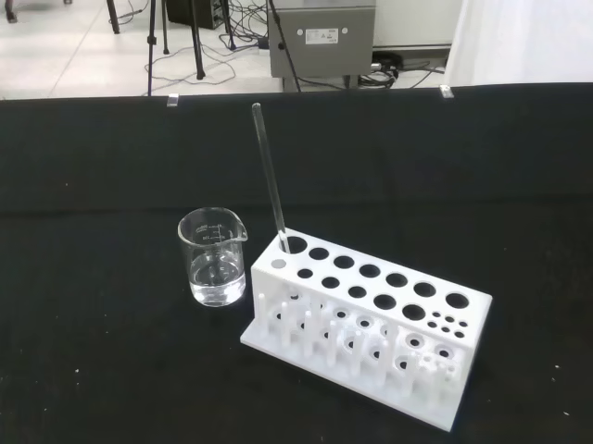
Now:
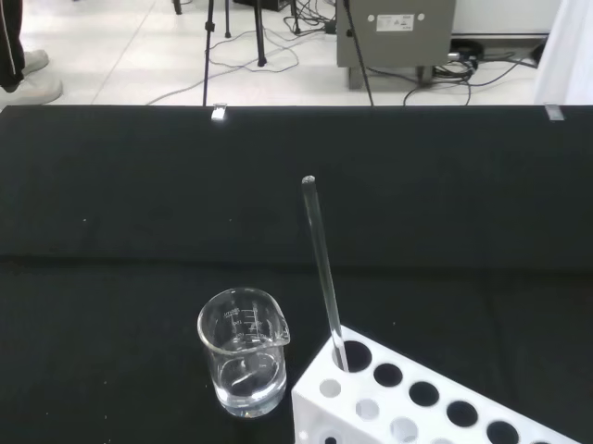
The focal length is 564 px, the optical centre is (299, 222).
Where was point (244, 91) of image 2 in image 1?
hidden
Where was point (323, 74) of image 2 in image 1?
[259, 85]
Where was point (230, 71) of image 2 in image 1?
[170, 84]
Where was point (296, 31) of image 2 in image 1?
[232, 47]
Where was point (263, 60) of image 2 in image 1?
[202, 73]
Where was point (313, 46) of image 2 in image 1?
[248, 60]
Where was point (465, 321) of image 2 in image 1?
[378, 236]
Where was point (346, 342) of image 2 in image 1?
[288, 237]
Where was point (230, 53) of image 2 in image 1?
[169, 68]
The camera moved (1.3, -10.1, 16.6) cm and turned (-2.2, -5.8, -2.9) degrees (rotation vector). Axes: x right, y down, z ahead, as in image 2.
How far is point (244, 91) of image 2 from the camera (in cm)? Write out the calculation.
Same point in image 1: hidden, so can't triangulate
Estimated depth ≈ 241.0 cm
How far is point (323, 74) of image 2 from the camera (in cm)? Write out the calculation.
Same point in image 1: (259, 85)
Lens distortion: small
Corrected for the turn = (259, 85) rotated by (2.2, 5.8, 2.9) degrees = (324, 62)
Shift in y = 62 − 74 = -12 px
Pixels from centre = 62 − 222 = -160 px
Depth = (focal length × move down − pixels from centre × move ahead) ÷ shift = (564 × (-10.1) − (-160) × 16.6) ÷ (-12) = (-5696.4 − (-2656)) ÷ (-12) = -3040.4 ÷ (-12) = 253.4 cm
